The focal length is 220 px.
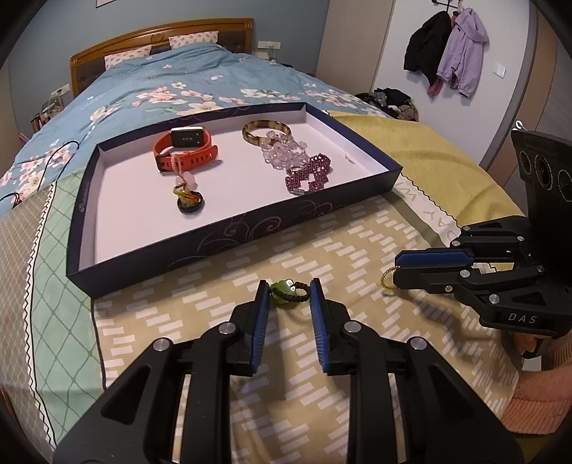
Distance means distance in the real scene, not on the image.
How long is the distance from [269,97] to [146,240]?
71.8 centimetres

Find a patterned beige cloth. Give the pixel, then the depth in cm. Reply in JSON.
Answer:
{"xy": [321, 250], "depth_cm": 16.0}

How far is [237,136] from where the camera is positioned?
9.87 inches

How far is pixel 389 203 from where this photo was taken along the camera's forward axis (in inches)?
8.20

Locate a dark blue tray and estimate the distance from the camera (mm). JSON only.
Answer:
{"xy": [228, 232], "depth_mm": 133}

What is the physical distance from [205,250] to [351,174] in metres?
0.17

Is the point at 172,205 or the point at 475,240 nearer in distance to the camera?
the point at 475,240

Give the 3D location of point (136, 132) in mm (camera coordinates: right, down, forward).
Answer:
(-181, -115, 196)

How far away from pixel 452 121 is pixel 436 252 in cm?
166.7

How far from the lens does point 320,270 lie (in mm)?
148

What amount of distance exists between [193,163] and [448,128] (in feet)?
5.69

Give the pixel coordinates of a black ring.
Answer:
[187,197]

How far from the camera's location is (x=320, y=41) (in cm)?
184.4

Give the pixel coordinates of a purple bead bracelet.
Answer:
(309, 176)

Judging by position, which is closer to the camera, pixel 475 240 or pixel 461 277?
pixel 461 277

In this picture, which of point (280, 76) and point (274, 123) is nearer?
point (274, 123)

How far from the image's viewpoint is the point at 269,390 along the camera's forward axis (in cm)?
9.3

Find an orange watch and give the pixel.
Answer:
(186,150)

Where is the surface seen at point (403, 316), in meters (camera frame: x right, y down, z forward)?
(0.081, 0.060, 0.131)

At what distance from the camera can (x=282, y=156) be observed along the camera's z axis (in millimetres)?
219

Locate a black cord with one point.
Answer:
(286,291)

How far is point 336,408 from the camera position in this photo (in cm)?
8.9

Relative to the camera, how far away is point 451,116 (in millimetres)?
1101
